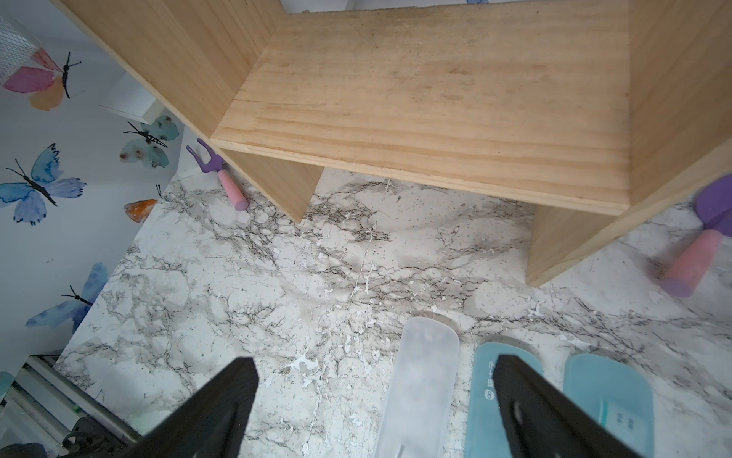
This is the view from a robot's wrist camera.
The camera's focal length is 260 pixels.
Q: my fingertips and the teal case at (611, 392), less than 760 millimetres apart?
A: Yep.
